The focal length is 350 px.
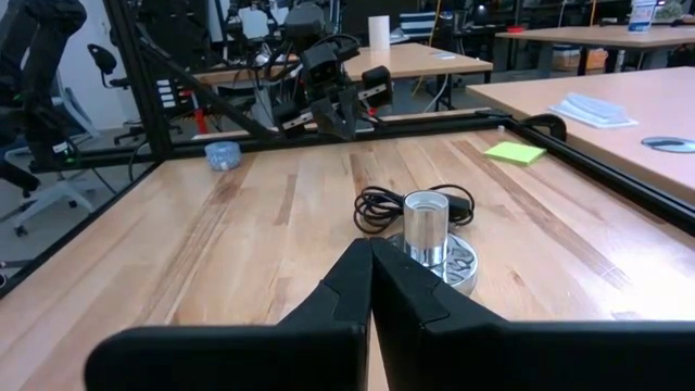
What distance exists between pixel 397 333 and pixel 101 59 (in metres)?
3.67

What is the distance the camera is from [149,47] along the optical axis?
669mm

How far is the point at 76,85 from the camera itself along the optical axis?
10.678 feet

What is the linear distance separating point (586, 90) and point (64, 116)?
131.0 centimetres

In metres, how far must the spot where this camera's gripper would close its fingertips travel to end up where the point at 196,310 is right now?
0.28

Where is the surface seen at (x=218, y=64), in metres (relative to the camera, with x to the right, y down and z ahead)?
(-0.883, -0.908, 2.426)

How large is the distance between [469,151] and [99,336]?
575mm

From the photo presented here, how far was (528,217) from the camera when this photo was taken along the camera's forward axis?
1.377 feet

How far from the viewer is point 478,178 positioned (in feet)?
1.72

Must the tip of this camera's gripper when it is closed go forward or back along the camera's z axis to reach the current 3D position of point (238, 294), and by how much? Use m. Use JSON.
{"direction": "forward", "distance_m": 0.229}

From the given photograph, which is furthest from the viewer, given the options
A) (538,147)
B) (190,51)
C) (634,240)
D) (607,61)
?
(607,61)

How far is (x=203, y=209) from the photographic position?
19.98 inches

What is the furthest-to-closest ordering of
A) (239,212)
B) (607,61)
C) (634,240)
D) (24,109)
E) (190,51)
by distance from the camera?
(607,61), (190,51), (24,109), (239,212), (634,240)

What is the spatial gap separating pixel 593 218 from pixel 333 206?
311 millimetres

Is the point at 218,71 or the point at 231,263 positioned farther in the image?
the point at 218,71

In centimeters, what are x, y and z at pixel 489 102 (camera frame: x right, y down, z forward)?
(38.7, -25.9, 97.2)

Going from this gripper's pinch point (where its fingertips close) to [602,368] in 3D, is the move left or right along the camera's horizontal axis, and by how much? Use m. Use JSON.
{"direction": "right", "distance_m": 0.016}

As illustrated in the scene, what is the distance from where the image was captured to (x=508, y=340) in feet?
0.12

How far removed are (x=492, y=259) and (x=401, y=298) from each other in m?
0.32

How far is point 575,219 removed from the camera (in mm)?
409

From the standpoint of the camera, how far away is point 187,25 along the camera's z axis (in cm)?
252.5

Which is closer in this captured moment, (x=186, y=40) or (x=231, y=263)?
(x=231, y=263)

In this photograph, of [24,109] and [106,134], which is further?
[106,134]

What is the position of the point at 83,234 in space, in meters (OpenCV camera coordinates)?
(-0.354, 0.049, 0.471)

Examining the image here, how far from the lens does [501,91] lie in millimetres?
1014

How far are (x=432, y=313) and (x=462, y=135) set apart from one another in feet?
2.29

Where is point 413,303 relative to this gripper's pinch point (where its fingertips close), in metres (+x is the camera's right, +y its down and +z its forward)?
(0.002, 0.002, -0.041)
